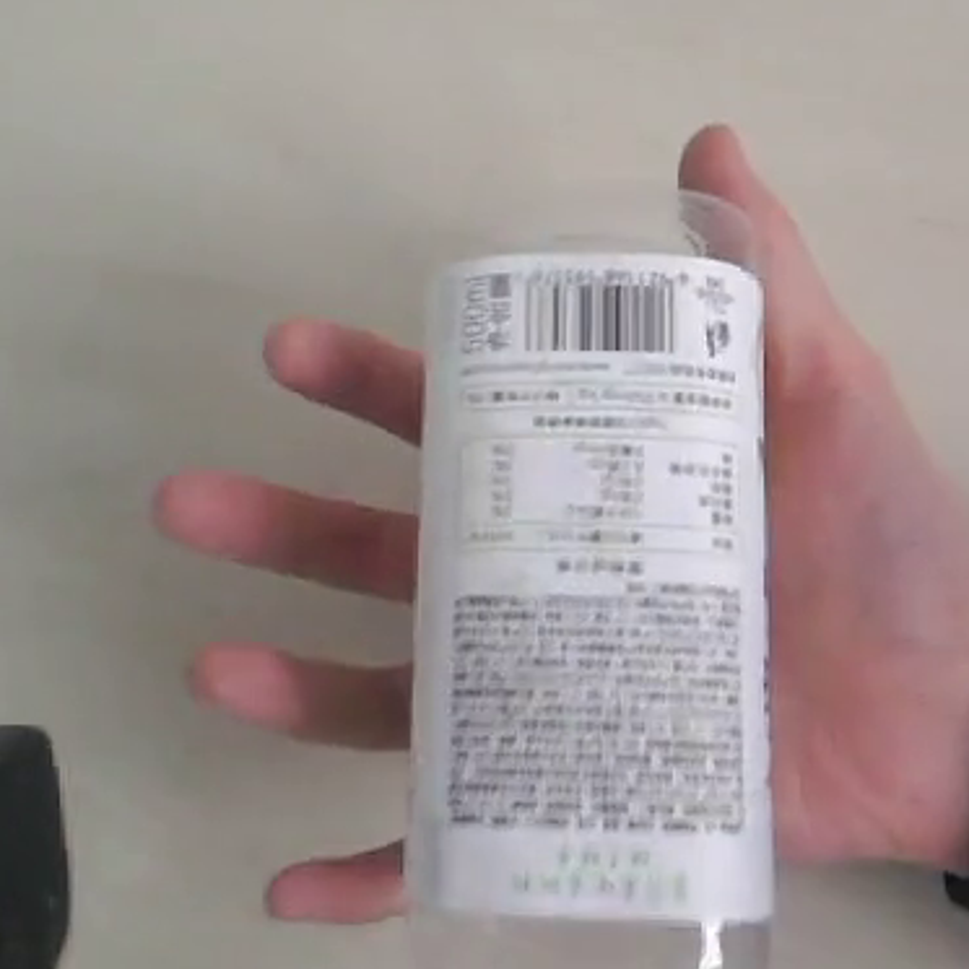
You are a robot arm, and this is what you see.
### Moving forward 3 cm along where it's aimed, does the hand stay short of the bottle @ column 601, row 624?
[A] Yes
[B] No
[A] Yes

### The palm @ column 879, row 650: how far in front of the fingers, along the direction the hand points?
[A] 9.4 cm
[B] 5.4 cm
[A] 9.4 cm

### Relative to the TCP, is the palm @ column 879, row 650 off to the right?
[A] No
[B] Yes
[B] Yes

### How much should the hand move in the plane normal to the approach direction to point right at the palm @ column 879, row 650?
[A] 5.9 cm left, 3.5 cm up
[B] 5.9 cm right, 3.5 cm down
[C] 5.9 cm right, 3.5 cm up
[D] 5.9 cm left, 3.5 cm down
[B] 5.9 cm right, 3.5 cm down

